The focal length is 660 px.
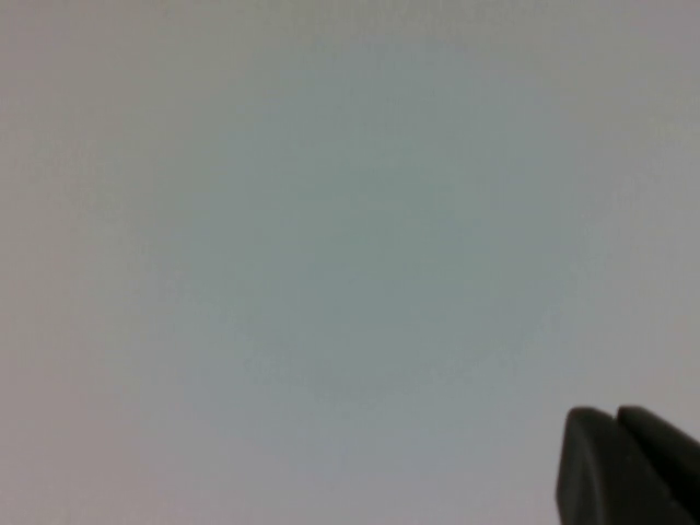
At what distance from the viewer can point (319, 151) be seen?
0.427 metres

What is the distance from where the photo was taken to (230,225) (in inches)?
17.41

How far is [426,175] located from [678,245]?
16.6cm

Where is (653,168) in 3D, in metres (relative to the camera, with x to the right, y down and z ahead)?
(0.194, -0.063, 0.415)

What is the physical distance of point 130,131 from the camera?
1.433 feet

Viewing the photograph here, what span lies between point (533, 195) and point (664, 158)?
0.268 feet

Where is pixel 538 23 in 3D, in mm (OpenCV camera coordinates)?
(120, -151, 406)

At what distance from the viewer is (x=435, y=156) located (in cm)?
42.1

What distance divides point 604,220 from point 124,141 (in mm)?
315

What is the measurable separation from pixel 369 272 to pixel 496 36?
167 millimetres

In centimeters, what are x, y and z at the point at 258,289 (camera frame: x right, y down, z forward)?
(-5.7, 1.3, 45.0)

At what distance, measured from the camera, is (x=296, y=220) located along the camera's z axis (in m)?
0.437

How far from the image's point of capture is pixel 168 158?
43.7 cm

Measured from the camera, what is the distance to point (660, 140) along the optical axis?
41.2 centimetres

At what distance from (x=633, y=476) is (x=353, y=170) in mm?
353

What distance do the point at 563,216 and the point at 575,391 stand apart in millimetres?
119

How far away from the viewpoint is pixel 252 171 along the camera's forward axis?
433 millimetres

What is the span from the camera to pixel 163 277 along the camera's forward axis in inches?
17.95
